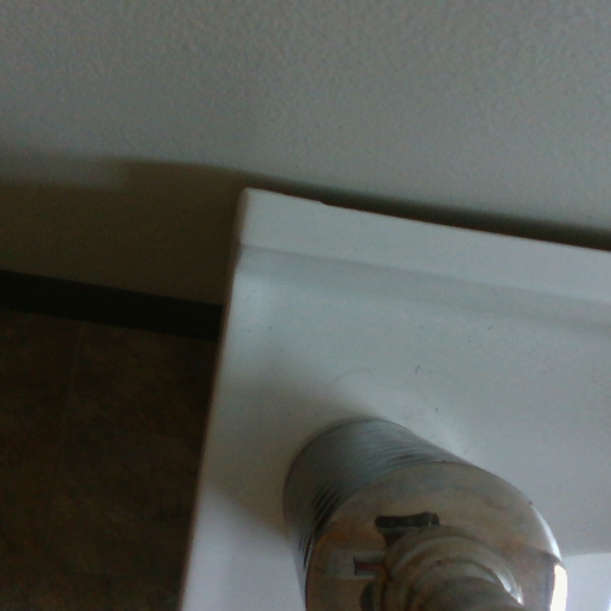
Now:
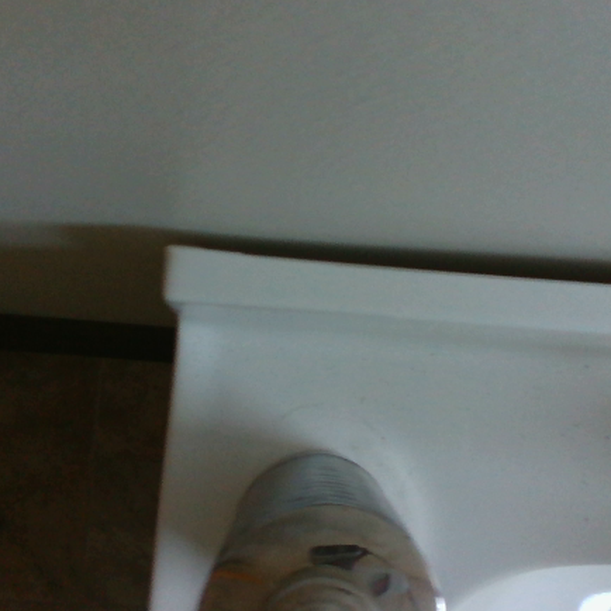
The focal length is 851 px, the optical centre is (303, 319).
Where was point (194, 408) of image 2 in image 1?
[245, 364]
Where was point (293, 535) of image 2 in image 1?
[411, 493]
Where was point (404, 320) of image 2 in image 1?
[491, 287]
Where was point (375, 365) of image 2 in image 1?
[436, 335]
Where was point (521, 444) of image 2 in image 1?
[578, 426]
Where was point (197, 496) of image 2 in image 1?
[243, 456]
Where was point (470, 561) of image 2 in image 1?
hidden
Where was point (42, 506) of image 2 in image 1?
[8, 466]
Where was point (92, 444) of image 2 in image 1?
[64, 407]
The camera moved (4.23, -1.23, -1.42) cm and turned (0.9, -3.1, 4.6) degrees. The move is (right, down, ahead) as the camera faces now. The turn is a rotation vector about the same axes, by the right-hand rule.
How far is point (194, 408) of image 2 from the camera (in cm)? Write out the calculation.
Same point in image 1: (245, 364)
Lens distortion: small
With the camera's turn undone = (245, 364) rotated by (-0.9, 3.1, -4.6) degrees = (295, 380)
Disparity in x = 295 - 194 = 101 px
Pixels from centre = 295 - 303 = -8 px
Depth = (focal length * move right - pixels from centre * move ahead) / disparity = (851 * 4.23 - (-8) * (-1.42)) / 101 = (3599.73 - 11.36) / 101 = 3588.37 / 101 = 35.5 cm
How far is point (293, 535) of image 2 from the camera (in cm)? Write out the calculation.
Same point in image 1: (411, 493)
Lens distortion: small
With the camera's turn undone = (411, 493) rotated by (-0.9, 3.1, -4.6) degrees = (473, 497)
Disparity in x = 473 - 293 = 180 px
Pixels from centre = 473 - 303 = 170 px
Depth = (focal length * move right - pixels from centre * move ahead) / disparity = (851 * 4.23 - 170 * (-1.42)) / 180 = (3599.73 - (-241.4)) / 180 = 3841.13 / 180 = 21.3 cm
